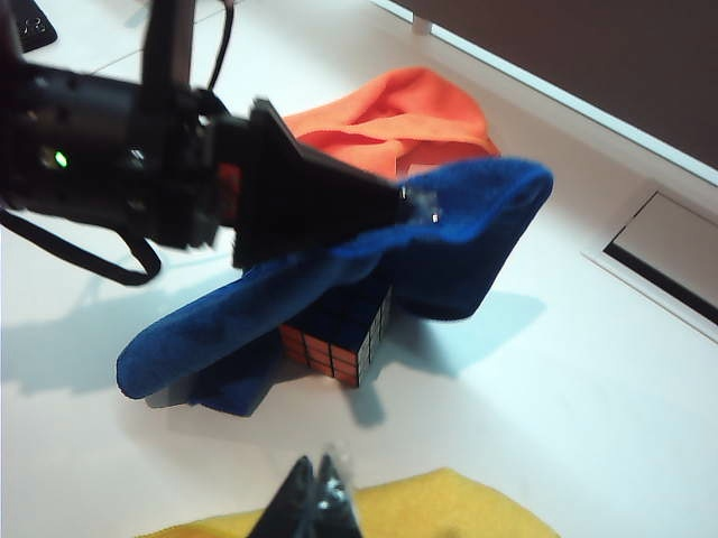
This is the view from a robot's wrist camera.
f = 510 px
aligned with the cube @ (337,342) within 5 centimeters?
Nope.
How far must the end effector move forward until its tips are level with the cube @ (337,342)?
18.1 centimeters.
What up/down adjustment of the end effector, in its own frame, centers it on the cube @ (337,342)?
12.2 centimeters down.
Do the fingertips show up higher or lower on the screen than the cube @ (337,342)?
Lower.
